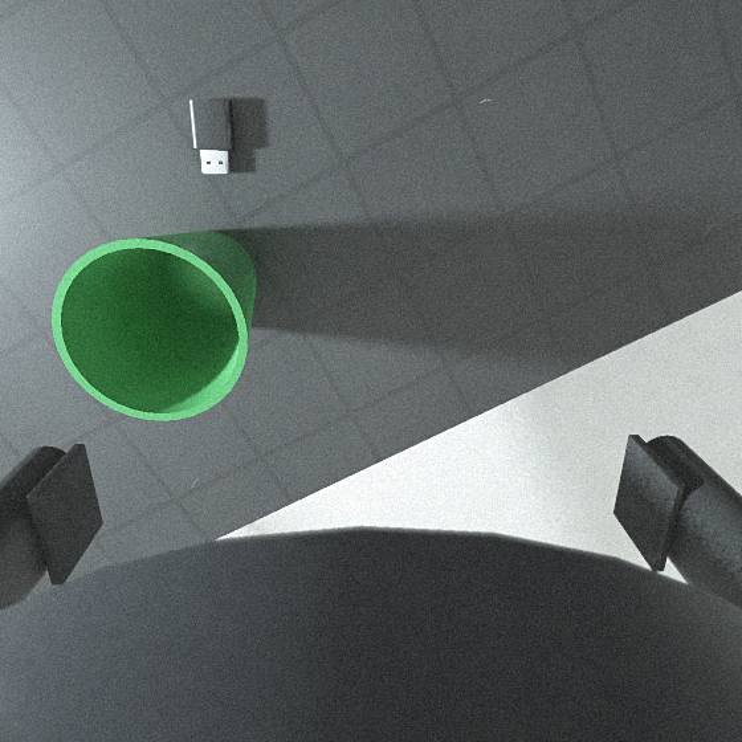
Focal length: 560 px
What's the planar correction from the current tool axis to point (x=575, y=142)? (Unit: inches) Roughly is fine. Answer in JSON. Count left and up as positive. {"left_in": -4, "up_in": 2}
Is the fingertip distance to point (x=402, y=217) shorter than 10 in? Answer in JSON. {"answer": true}
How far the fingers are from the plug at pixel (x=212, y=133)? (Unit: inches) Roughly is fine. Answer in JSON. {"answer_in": 8}
